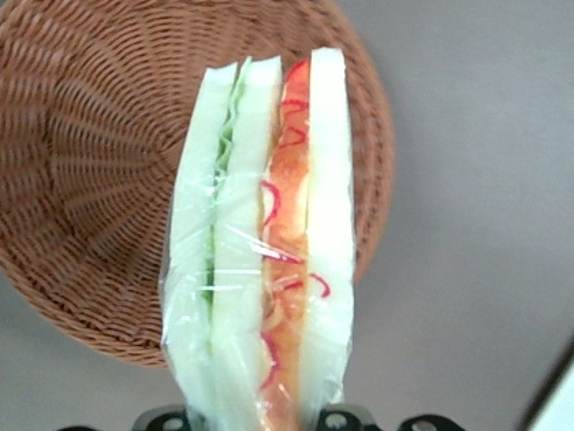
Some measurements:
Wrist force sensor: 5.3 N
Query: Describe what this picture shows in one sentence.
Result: A sandwich in clear plastic wrap is held at the gripper, partly over a round reddish-brown woven basket on a plain grey surface.
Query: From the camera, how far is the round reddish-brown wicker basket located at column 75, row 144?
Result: 404 mm
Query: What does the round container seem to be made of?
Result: Woven wicker
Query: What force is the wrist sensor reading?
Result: The wrist force sensor reads 5.3 N.
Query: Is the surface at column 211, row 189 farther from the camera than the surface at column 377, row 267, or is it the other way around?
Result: the surface at column 377, row 267
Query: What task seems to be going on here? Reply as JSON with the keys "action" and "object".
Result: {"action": "holding it over or near a basket, perhaps to put it in or take it out", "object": "wrapped sandwich"}
